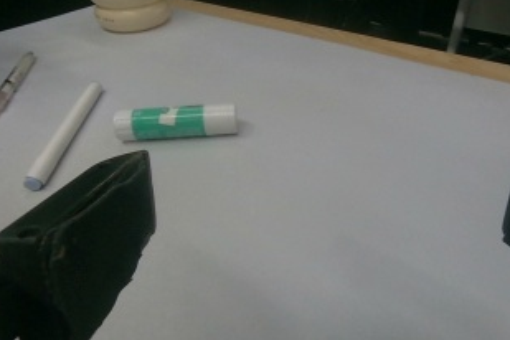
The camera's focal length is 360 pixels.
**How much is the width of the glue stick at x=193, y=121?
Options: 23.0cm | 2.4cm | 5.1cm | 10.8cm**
2.4cm

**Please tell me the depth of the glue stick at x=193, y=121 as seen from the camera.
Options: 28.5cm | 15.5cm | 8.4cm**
28.5cm

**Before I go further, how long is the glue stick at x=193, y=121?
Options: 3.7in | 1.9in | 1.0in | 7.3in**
3.7in

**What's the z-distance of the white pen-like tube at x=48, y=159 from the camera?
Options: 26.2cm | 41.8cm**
26.2cm

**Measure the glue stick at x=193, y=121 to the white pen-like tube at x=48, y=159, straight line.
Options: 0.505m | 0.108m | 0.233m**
0.108m

